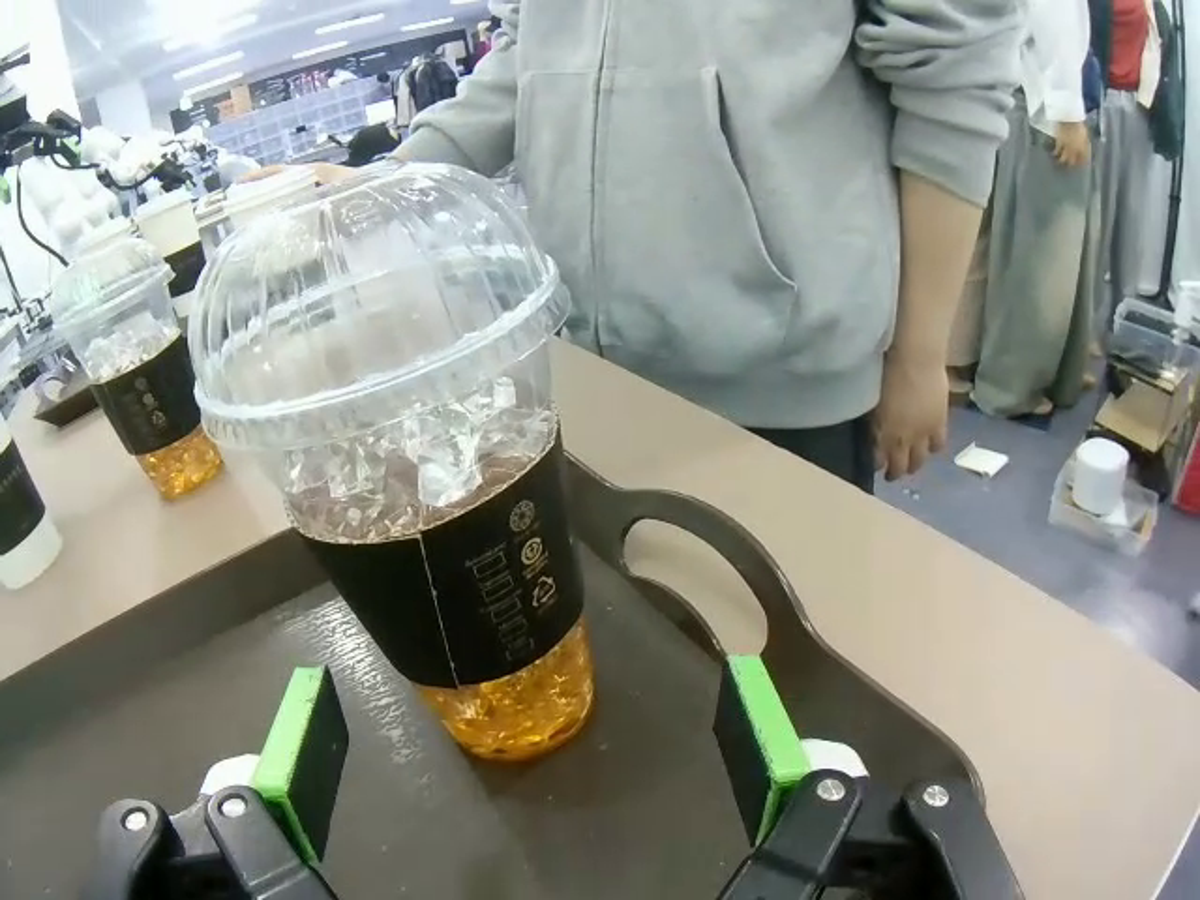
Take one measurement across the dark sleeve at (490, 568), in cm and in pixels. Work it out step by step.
Actual size ~ 6.2 cm
Edges: (360, 620), (571, 536)
Size in the image = sqrt((571 - 360)**2 + (620 - 536)**2) = 227 px
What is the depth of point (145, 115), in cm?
402.9
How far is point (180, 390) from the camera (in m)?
0.38
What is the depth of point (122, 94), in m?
3.78
